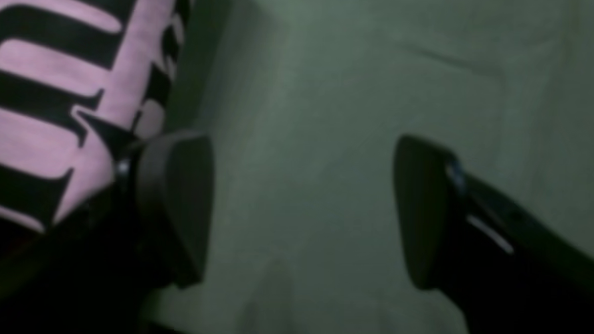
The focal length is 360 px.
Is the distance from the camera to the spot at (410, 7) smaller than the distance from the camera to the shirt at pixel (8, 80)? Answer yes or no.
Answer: No
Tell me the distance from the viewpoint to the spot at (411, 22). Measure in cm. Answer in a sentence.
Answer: The range from the camera to the spot at (411, 22) is 20.4 centimetres.
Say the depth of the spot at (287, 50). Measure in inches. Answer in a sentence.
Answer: From the lens, the spot at (287, 50) is about 8.0 inches away.
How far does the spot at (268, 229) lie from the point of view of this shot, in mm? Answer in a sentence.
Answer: The camera sees the spot at (268, 229) at a depth of 182 millimetres.
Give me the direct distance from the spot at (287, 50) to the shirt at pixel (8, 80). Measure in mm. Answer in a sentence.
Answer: The distance separating the spot at (287, 50) and the shirt at pixel (8, 80) is roughly 126 millimetres.
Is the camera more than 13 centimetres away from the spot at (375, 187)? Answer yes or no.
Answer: Yes
